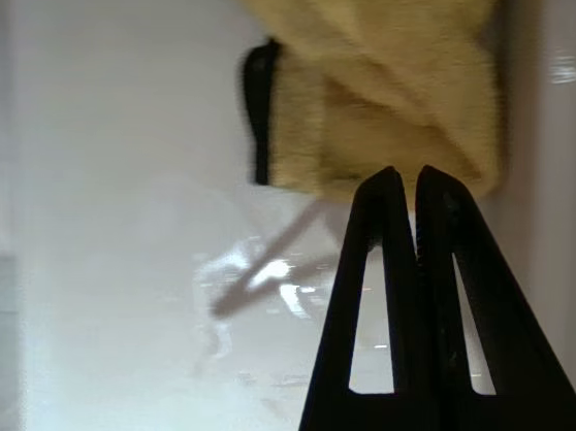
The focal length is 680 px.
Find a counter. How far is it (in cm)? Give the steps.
Position in the image: (122, 253)
Edge pixels: (21, 203), (303, 196)
Span in the image = √((303 − 21)² + (203 − 196)²) = 282 px
Actual span ≈ 13.1 cm
Depth = focal length × actual span ÷ span in the image = 680 × 13.1 ÷ 282 = 31.6 cm
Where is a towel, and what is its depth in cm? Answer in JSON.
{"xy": [370, 15], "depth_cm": 25.5}
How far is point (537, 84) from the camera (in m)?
0.264
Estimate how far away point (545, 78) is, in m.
0.262
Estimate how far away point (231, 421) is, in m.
0.318
